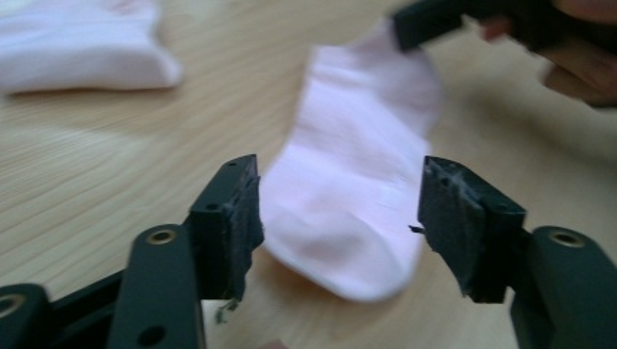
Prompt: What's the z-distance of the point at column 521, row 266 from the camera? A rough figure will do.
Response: I'd estimate 7 cm.

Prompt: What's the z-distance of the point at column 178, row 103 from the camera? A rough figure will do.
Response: I'd estimate 18 cm.

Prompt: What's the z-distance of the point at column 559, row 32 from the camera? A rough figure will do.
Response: I'd estimate 17 cm.

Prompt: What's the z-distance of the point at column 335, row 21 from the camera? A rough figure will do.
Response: I'd estimate 29 cm.

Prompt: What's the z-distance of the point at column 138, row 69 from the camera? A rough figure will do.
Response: I'd estimate 16 cm.

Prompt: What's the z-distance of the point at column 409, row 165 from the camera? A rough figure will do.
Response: I'd estimate 18 cm.

